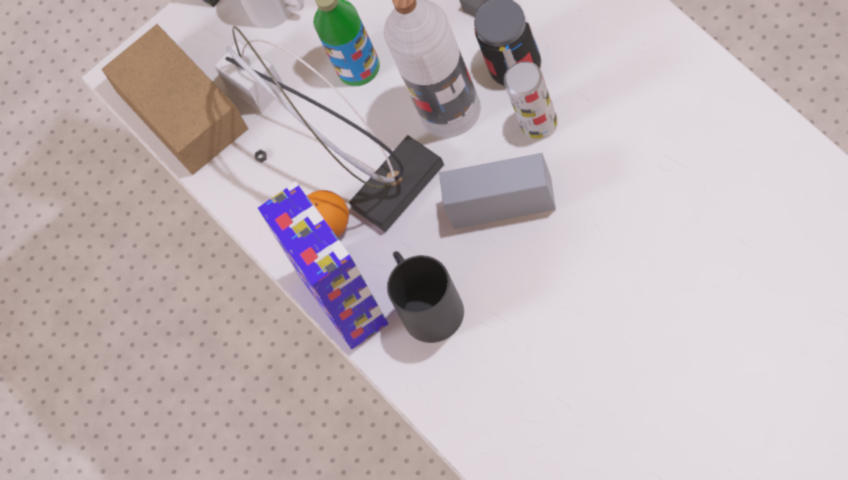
- Is the mug located at (425,298) less than 20 feet away from where the picture was taken?
A) Yes
B) No
- A
- The can located at (530,100) to the mug located at (425,298), how far?
A) 1.0 feet
B) 1.4 feet
- A
- distance from camera to the bottle located at (346,42)?
A) 7.0 feet
B) 11.5 feet
C) 2.6 feet
D) 4.3 feet
- B
- which one closer to camera, the surface at (772,63) or the surface at (377,208)?
A) the surface at (772,63)
B) the surface at (377,208)
- B
- Estimate depth: the can located at (530,100).
A) 19.6 feet
B) 3.6 feet
C) 6.4 feet
D) 11.2 feet
- D
- Less than 6.6 feet from the camera: is that where the surface at (198,384) is?
A) Yes
B) No
- B
